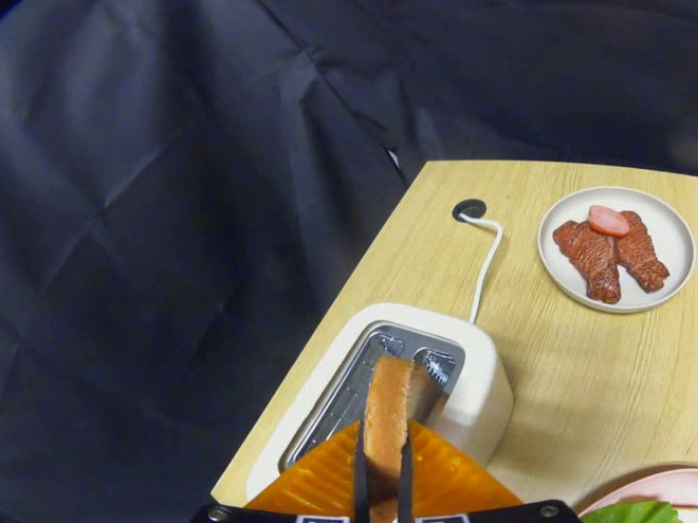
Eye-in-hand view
Depth estimate for the wooden table at (629, 388), please. [cm] Answer in JSON. Answer: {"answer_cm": 23.7}
From this vantage point, how far off is the toaster at (483, 388)? [cm] Answer in JSON. Answer: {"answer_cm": 18.2}
State how much farther from the camera the spot at (263, 78) is than the spot at (448, 227). [cm] Answer in JSON. Answer: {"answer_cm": 21.3}
From this vantage point, how far off is the spot at (630, 349)? [cm] Answer in JSON. Answer: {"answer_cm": 26.1}
Tell me the distance from the viewpoint to the spot at (586, 478). [cm] Answer in JSON. Answer: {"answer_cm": 20.5}
Give me the depth of the spot at (605, 435). [cm] Answer in JSON. Answer: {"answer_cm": 22.2}
